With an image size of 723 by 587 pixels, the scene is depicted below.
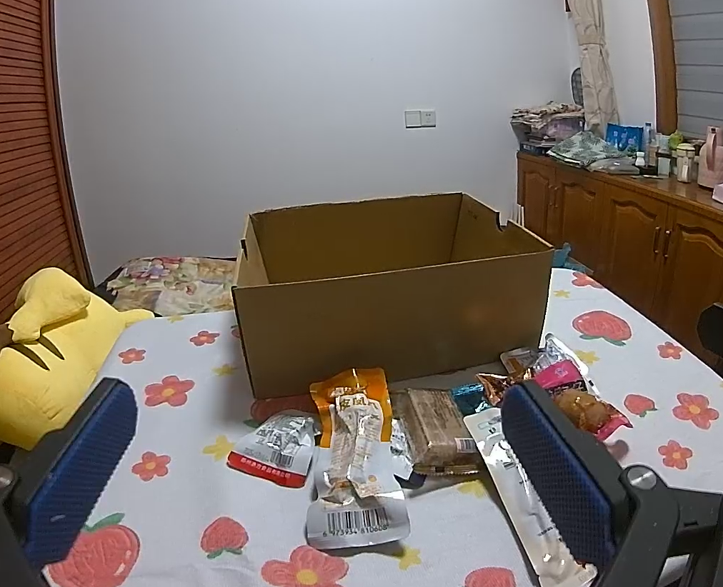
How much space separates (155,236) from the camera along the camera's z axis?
2142 millimetres

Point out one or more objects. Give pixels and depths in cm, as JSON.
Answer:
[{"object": "barcode", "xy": [356, 521], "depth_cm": 26.7}, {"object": "long white pouch", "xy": [521, 504], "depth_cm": 26.7}, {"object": "flowered tablecloth", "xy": [211, 568], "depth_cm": 23.8}, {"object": "brown bar", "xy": [436, 425], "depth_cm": 33.1}, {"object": "open cardboard box", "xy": [389, 311], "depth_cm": 38.6}, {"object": "yellow plush toy", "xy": [39, 361], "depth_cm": 54.2}]

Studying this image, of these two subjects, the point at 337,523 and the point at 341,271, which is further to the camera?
the point at 341,271

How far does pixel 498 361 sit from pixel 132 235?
219.0 centimetres

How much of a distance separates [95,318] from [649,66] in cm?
233.1

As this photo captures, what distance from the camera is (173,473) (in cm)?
31.5

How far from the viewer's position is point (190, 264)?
1.444m

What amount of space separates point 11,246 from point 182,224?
54.18 inches

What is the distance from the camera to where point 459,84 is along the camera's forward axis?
2.103 m

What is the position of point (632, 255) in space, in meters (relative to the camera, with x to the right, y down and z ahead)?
(1.097, -0.128, 1.523)

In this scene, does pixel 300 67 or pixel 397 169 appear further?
pixel 397 169

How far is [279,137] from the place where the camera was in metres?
2.060

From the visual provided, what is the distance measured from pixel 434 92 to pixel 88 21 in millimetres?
1879

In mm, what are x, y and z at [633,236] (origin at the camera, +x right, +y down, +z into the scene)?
(1088, -202, 1498)

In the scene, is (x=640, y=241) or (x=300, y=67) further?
(x=300, y=67)

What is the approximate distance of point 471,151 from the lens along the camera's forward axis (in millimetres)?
2268

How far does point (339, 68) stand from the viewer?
1973 millimetres

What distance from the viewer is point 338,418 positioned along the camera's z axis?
0.344 meters
